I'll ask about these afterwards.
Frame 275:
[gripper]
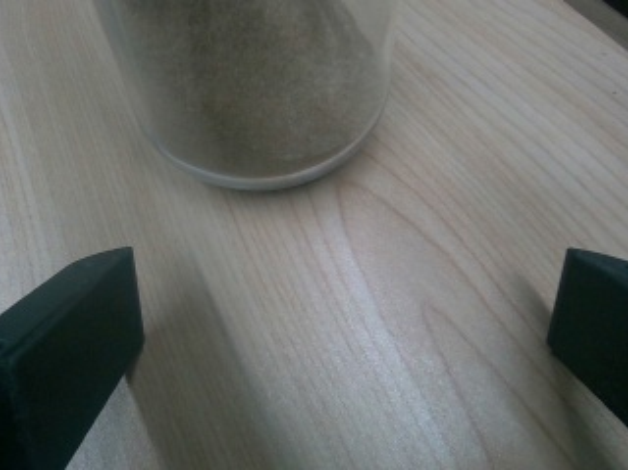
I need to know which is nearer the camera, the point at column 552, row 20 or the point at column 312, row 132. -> Pretty sure it's the point at column 312, row 132.
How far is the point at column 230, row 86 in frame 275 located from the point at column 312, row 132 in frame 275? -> Approximately 2.8cm.
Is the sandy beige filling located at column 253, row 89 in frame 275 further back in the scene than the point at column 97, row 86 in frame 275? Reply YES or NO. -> NO
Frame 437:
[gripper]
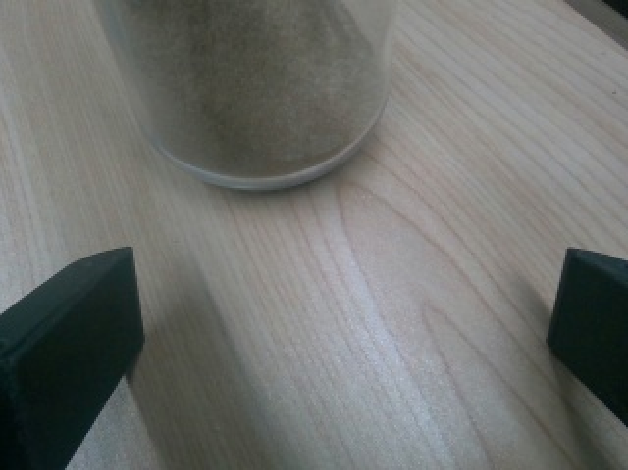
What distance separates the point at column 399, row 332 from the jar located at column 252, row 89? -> Around 7.6cm.
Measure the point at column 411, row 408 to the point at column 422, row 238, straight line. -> Approximately 5.0cm.
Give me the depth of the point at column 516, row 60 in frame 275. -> 16.6cm.
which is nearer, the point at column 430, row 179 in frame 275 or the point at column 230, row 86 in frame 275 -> It looks like the point at column 230, row 86 in frame 275 is nearer.
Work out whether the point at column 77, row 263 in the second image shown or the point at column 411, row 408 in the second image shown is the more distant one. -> Probably the point at column 411, row 408 in the second image shown.
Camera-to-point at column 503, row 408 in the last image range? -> 10.9cm from the camera.
